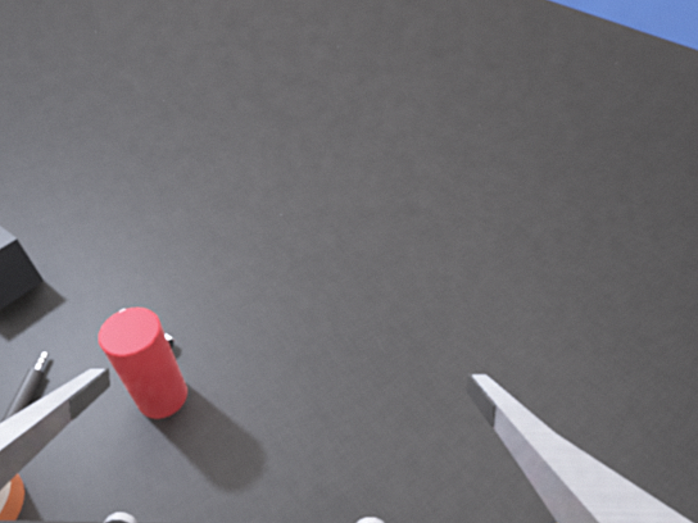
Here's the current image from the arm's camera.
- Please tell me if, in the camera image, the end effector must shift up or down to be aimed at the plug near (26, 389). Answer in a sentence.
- Nudge it down.
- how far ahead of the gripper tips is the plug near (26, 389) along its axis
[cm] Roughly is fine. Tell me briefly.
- 13 cm forward.
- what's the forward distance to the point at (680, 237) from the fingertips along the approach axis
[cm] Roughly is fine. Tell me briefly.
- Approximately 25 cm.
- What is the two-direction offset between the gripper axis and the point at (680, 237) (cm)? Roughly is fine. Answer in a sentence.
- That's 29 cm right and 2 cm up.
